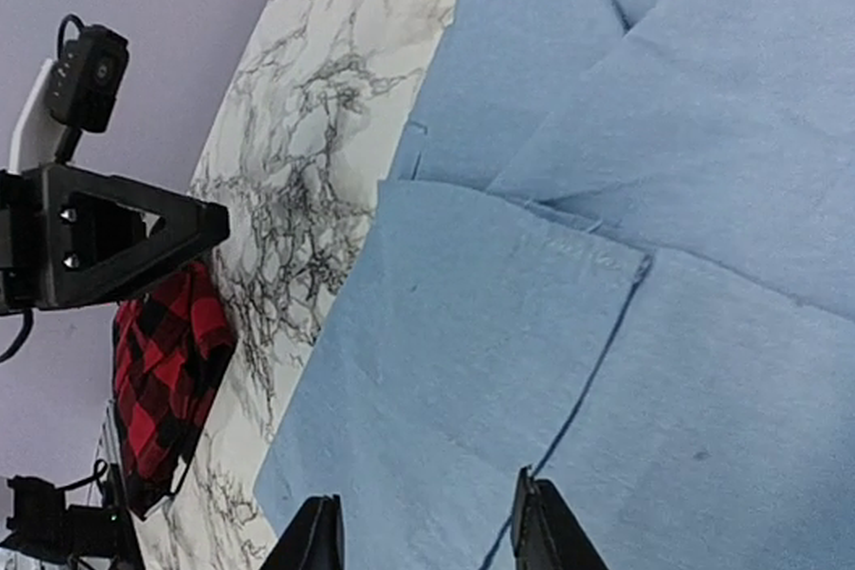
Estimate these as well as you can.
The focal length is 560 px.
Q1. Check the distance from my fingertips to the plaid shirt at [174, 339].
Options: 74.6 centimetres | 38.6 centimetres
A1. 38.6 centimetres

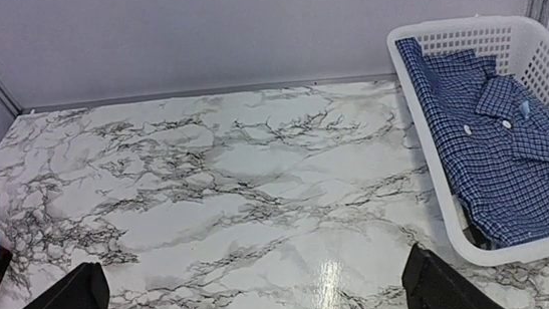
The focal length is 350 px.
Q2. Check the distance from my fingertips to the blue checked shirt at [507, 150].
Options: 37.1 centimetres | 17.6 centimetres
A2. 37.1 centimetres

